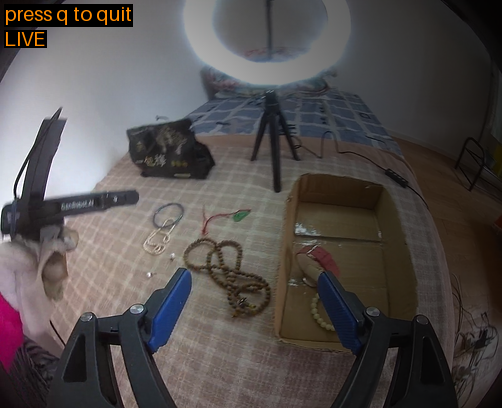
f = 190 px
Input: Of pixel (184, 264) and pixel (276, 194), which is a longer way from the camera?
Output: Pixel (276, 194)
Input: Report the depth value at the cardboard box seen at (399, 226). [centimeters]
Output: Approximately 23 centimeters
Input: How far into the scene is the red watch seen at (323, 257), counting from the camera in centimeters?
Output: Approximately 22 centimeters
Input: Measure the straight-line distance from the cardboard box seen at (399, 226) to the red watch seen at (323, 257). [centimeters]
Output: Approximately 14 centimeters
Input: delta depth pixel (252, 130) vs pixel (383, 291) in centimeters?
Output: Approximately 43 centimeters
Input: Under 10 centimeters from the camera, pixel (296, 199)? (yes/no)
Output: No
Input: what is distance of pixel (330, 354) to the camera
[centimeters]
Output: Approximately 18 centimeters
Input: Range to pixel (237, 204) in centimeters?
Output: Approximately 37 centimeters
